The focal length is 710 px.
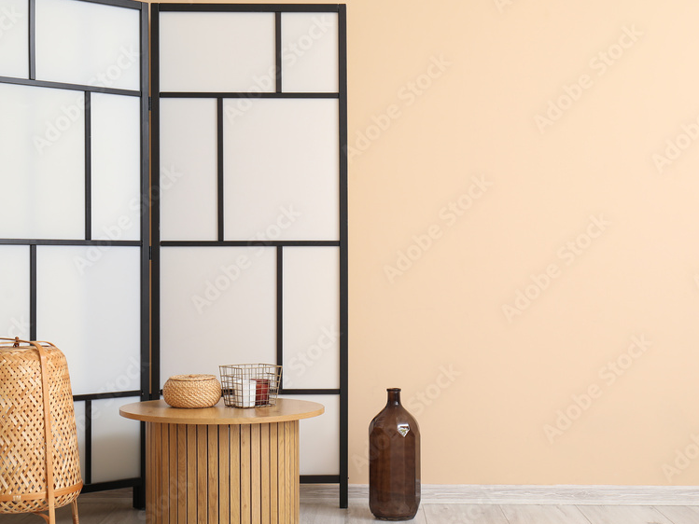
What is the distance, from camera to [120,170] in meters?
3.10

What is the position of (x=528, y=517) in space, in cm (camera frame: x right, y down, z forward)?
(77, 109, 309)

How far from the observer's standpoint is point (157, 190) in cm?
317

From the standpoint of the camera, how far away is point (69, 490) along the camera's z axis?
2622 mm

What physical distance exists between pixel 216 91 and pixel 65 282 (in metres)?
1.06

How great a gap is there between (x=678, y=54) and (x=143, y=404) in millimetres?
2890

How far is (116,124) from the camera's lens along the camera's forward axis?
309 centimetres

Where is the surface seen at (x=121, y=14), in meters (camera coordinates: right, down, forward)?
(-1.00, -1.09, 3.11)

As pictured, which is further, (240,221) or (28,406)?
(240,221)

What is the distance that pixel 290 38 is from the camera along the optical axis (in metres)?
3.21

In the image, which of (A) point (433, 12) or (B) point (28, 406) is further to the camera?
(A) point (433, 12)

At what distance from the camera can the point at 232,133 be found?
3185 millimetres

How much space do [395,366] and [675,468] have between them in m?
1.37

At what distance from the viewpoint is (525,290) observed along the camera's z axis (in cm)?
338

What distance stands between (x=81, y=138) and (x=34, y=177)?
26 centimetres

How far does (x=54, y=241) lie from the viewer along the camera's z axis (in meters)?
2.94

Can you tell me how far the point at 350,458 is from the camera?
3320mm

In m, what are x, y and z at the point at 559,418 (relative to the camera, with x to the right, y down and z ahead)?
(0.98, 0.73, 3.35)

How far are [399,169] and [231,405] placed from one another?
1362 millimetres

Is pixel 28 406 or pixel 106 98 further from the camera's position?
pixel 106 98

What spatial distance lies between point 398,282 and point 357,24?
124 cm
